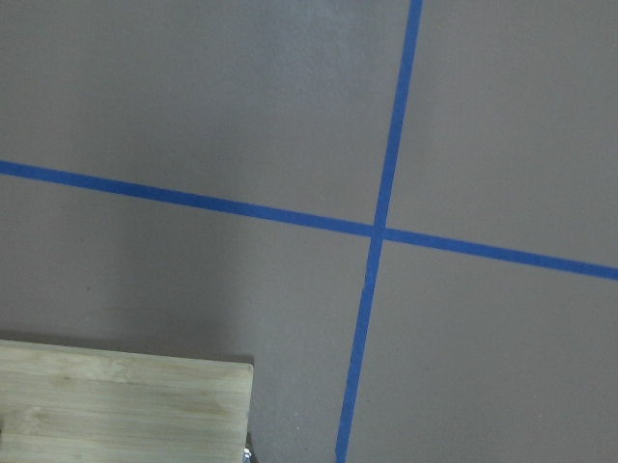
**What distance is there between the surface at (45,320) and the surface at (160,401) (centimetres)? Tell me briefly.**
The direct distance between the surface at (45,320) and the surface at (160,401) works out to 11.1cm.

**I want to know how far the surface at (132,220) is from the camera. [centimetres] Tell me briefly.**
The surface at (132,220) lies at roughly 35.1cm from the camera.

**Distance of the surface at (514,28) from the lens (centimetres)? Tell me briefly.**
The distance from the camera to the surface at (514,28) is 36.9cm.

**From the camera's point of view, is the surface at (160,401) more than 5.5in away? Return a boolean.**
true

